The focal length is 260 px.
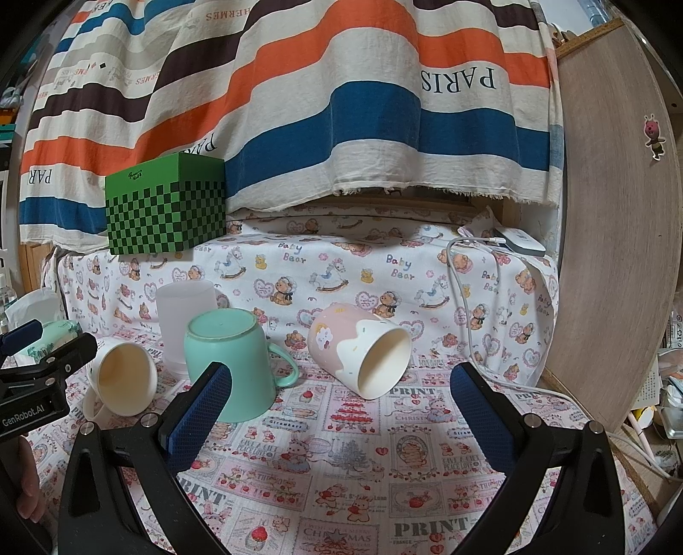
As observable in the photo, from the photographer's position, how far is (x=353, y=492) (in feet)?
0.49

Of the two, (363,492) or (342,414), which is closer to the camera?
(363,492)

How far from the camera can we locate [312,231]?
409 mm

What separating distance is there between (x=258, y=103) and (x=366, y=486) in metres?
0.43

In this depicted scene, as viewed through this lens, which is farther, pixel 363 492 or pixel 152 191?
pixel 152 191

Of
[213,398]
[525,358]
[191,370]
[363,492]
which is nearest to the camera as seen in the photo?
[213,398]

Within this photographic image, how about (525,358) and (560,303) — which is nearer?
(560,303)

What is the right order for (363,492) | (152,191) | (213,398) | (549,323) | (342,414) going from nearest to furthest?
1. (213,398)
2. (363,492)
3. (342,414)
4. (152,191)
5. (549,323)

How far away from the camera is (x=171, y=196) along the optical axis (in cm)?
27.1

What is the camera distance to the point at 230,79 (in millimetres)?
284

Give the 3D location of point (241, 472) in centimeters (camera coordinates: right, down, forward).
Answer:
(-8.0, 14.7, 16.0)

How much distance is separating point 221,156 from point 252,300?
252mm

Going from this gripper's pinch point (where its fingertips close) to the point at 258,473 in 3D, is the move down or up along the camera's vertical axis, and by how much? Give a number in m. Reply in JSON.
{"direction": "down", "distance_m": 0.109}

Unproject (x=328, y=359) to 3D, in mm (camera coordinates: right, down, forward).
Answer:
(-14, 73, 260)

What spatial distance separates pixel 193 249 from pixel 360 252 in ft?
0.74

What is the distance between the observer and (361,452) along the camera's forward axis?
0.19m

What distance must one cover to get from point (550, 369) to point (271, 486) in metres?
0.39

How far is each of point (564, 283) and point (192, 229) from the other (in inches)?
20.90

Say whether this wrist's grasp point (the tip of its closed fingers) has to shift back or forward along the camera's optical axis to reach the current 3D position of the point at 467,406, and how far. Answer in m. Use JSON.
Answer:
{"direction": "back", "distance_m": 0.044}

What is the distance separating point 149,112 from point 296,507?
56.0 centimetres

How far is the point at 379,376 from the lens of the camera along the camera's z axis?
0.29 meters

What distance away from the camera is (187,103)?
30.3cm

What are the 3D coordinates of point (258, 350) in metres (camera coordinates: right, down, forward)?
(-0.075, 0.056, 0.223)

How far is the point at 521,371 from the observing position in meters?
0.34

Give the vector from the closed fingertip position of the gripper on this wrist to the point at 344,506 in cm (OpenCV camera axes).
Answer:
(0.1, 11.8, 0.8)

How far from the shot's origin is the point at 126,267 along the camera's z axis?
32.6cm

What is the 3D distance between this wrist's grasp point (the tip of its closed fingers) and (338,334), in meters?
0.13
